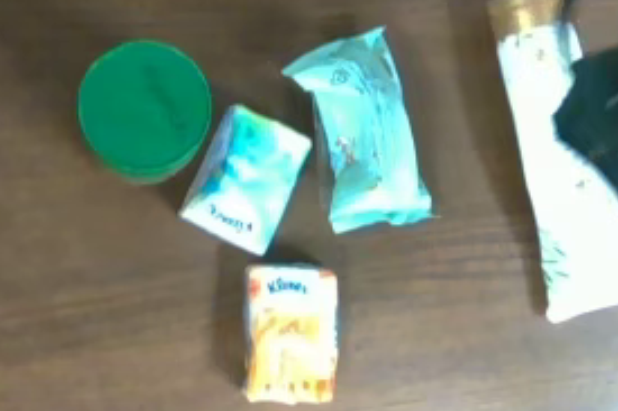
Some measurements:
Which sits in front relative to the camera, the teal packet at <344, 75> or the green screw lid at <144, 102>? The green screw lid is closer.
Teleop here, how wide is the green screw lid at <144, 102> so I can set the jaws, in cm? 6.3 centimeters wide.
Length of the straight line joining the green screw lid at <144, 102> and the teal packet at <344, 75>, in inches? It's about 4.8 inches.
